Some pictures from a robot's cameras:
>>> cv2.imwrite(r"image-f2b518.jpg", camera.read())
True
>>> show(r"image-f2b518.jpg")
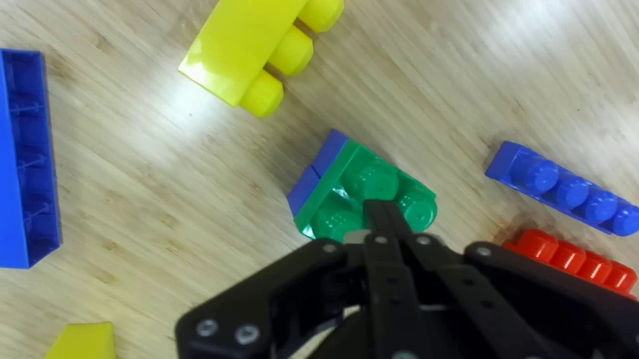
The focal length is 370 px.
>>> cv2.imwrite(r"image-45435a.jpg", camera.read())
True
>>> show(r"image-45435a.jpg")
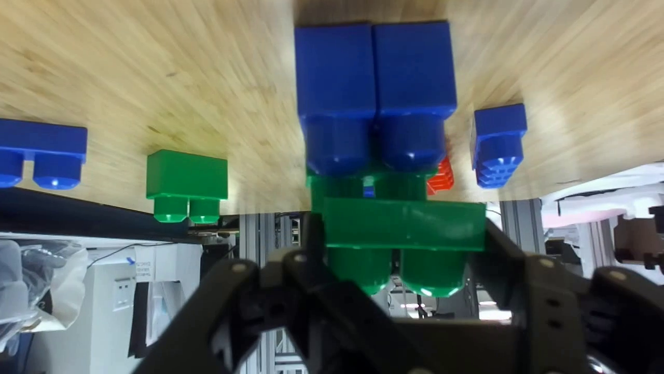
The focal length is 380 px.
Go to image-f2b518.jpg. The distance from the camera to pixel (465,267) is 10.5 centimeters.
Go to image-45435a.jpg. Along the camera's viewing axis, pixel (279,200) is 63.4 centimeters out.
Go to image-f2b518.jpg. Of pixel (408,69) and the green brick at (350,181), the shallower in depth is the green brick at (350,181).
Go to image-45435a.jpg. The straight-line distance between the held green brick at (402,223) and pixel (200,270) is 132.5 centimeters.
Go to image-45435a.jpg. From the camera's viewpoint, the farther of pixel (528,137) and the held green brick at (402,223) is pixel (528,137).
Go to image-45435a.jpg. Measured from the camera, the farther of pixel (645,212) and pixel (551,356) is pixel (645,212).
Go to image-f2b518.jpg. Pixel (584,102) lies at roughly 29.1 centimeters from the camera.
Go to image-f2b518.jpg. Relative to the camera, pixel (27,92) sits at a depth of 21.1 centimeters.
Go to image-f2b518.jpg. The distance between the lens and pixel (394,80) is 25.8 centimeters.
